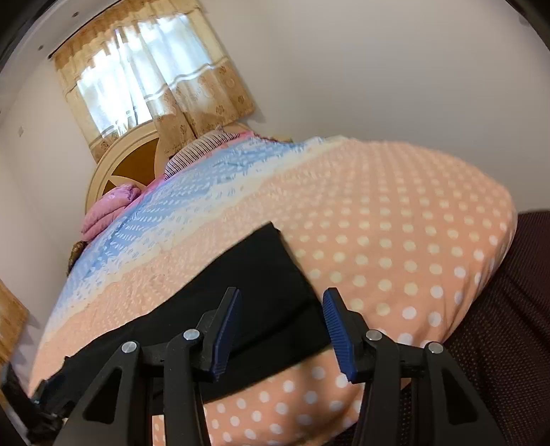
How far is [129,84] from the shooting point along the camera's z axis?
129.1cm

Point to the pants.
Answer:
(257, 286)

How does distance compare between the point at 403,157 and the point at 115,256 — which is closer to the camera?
the point at 403,157

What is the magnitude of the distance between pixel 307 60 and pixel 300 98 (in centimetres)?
50.6

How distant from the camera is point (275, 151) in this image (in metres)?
0.670

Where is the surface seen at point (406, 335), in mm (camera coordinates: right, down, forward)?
(87, 73, 111)

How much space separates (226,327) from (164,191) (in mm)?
1179

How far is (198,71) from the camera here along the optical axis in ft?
4.811

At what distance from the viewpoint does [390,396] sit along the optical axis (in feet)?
0.131

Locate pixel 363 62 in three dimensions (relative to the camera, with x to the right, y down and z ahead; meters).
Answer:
(0.501, -0.943, 0.935)

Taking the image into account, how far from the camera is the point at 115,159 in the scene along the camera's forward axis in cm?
151.5

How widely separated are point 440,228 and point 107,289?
0.723 metres

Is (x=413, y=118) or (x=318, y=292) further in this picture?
(x=413, y=118)

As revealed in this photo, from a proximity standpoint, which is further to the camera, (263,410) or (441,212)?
(441,212)

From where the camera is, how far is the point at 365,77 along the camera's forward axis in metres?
1.014

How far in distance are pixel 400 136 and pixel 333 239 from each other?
4.104 ft

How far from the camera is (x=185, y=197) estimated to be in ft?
2.512

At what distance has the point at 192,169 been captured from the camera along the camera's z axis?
1.227 meters
